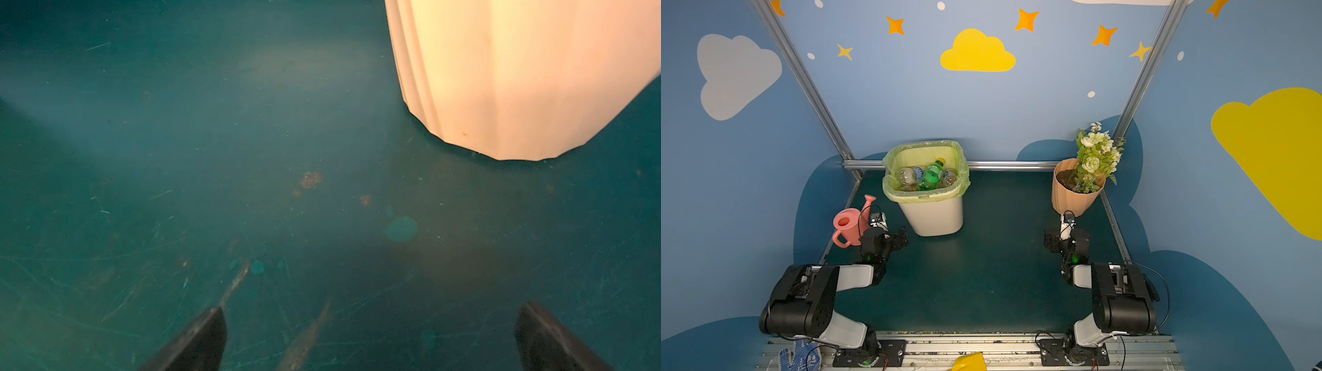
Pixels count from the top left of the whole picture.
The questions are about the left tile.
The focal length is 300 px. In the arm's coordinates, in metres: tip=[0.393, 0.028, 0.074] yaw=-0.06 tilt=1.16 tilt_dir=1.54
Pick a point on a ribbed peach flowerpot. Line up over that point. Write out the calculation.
Ribbed peach flowerpot: at (557, 22)
Going straight down, the gripper lands at: (365, 352)
Offset right in the image: about 0.077 m
Offset up in the image: about 0.086 m
Image right, in the arm's axes = (cos(yaw), sin(yaw)) = (cos(-0.06), sin(-0.06)) = (0.998, -0.060)
Image up, in the arm's axes = (-sin(yaw), cos(yaw)) = (0.060, 0.998)
Move = offset right * image right + offset up * image up = 0.077 * (0.998, -0.060) + 0.086 * (0.060, 0.998) = (0.082, 0.081) m
New position = tip + move = (0.393, 0.028) + (0.082, 0.081) = (0.475, 0.109) m
Length of the move = sqrt(0.082^2 + 0.081^2) = 0.115 m
Already lined up (within 0.02 m)? 0.115 >= 0.02, so no
